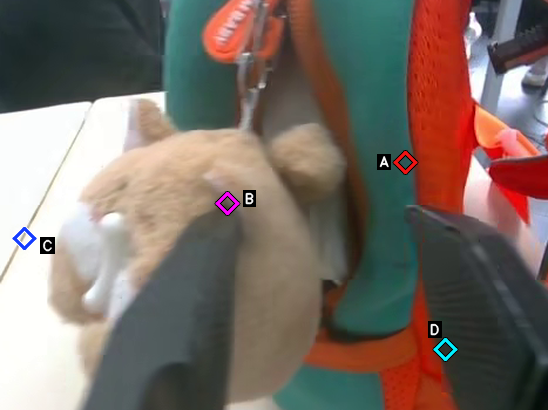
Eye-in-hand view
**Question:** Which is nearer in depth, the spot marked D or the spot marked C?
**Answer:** the spot marked D

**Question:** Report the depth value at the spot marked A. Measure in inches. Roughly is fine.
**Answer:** 5 inches

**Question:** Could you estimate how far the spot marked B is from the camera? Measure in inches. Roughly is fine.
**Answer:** 4 inches

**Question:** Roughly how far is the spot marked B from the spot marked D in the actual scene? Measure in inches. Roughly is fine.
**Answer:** 2 inches

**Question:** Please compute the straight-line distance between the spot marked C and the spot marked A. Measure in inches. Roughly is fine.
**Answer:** 15 inches

